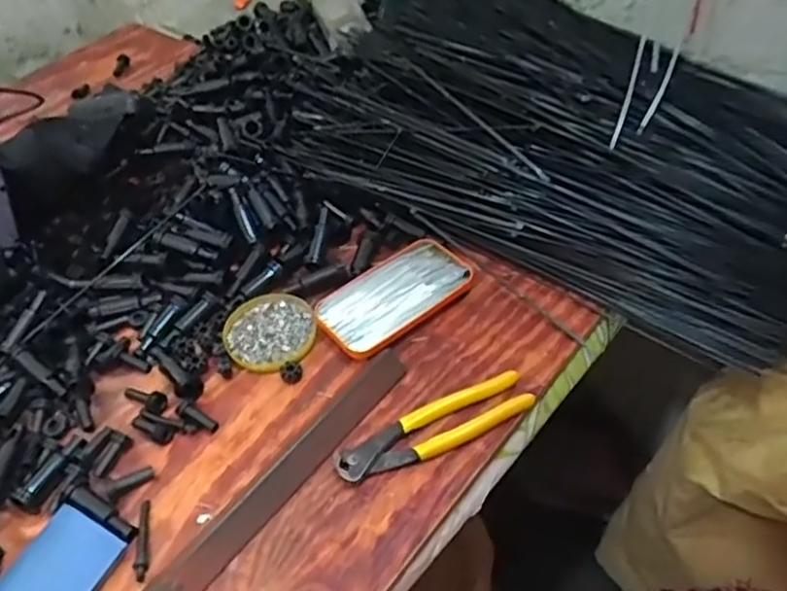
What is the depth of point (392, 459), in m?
0.539
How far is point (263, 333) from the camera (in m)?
0.626
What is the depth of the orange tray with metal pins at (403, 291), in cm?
64.3
